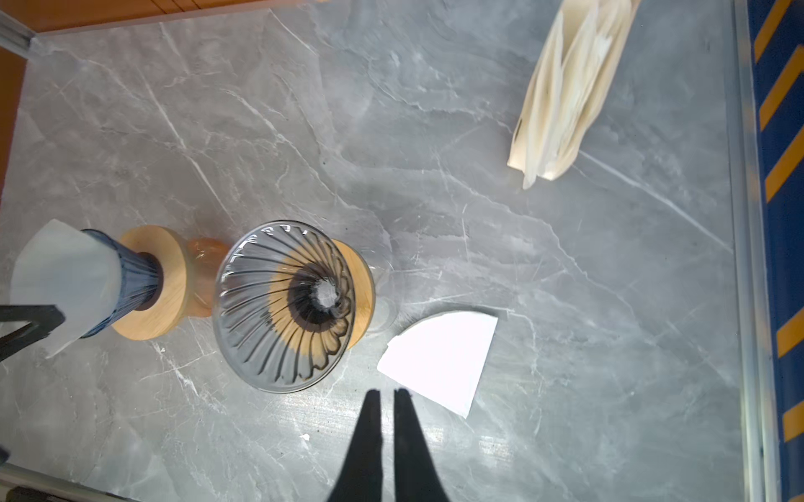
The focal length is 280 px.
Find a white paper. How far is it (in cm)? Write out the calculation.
Position in the image: (434, 358)
Edges: (392, 338), (482, 368)
Size in pixels = √((482 - 392)² + (368 - 338)²) = 95 px
True size ≈ 11.1 cm
Depth = focal length × true size / size in pixels = 280 × 11.1 / 95 = 32.7 cm
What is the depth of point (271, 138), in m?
0.419
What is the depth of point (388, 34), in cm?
39.9
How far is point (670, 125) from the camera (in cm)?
31.8
